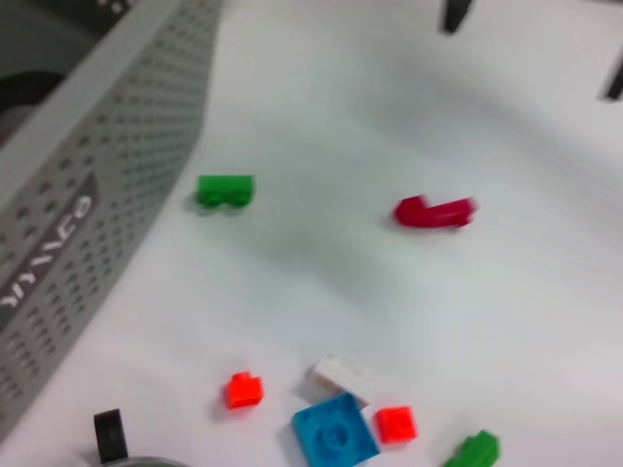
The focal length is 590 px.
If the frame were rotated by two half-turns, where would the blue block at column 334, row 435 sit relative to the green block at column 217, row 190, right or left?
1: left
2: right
2: right

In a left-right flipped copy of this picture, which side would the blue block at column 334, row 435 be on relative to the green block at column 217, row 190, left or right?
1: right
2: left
2: left

